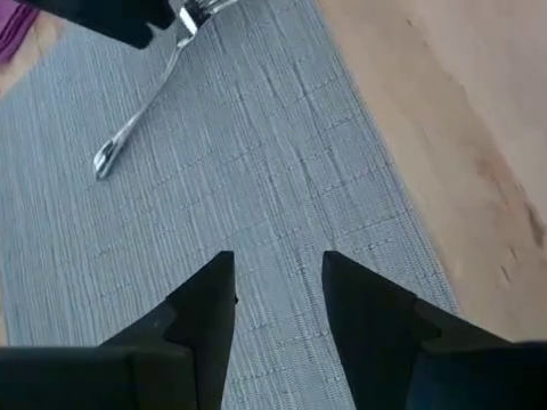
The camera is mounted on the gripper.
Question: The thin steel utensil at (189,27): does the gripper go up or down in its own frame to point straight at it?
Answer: Up

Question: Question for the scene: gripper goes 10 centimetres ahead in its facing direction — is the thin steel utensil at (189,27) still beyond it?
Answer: Yes

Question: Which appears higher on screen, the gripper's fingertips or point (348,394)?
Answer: The gripper's fingertips

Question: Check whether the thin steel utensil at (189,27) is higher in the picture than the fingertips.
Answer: Yes

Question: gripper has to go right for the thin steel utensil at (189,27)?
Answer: No

